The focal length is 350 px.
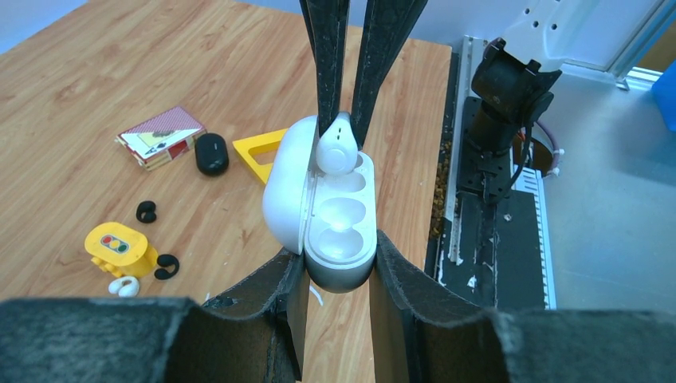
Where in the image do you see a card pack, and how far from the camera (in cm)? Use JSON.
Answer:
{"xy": [161, 136], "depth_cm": 44.2}

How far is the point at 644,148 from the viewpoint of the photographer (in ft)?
1.768

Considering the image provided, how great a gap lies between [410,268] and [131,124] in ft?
1.662

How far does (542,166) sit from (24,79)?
0.783 metres

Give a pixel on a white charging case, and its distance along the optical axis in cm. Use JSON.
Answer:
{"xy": [339, 231], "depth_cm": 11.4}

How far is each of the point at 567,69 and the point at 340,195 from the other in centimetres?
72.7

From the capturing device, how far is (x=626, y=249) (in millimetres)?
421

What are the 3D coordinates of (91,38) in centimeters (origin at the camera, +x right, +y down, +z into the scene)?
(-43.9, -27.1, 59.1)

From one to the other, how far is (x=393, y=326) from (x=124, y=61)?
0.657 metres

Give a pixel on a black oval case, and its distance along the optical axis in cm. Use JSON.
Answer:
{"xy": [211, 152], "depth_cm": 42.9}

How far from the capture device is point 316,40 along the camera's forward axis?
0.111m

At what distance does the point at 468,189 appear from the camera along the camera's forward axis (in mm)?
454

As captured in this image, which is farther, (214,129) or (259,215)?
(214,129)

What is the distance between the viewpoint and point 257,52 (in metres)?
0.607

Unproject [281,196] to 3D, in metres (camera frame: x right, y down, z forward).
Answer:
(-0.019, 0.001, 0.104)

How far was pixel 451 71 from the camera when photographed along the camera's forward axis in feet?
2.086

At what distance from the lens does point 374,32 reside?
0.108 m

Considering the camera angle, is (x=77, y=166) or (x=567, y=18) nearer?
(x=567, y=18)

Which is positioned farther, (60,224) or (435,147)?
(435,147)

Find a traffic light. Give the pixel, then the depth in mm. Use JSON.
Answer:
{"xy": [119, 246], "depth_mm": 335}

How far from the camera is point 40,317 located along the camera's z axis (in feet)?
0.109
